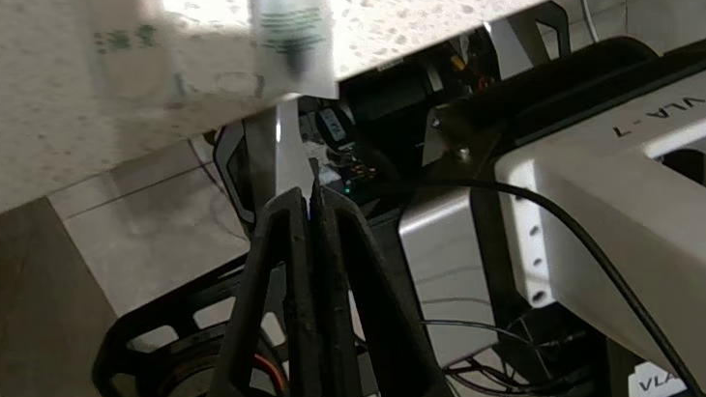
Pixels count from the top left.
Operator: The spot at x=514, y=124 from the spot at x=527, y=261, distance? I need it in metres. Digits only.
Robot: 0.099
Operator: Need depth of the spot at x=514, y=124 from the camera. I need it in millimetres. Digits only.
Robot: 479
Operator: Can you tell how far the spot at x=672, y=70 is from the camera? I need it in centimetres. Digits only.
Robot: 47.8
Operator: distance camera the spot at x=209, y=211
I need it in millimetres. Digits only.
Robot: 1145
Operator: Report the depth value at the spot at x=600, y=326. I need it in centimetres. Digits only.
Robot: 44.7
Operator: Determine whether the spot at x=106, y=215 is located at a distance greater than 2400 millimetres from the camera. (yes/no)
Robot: No
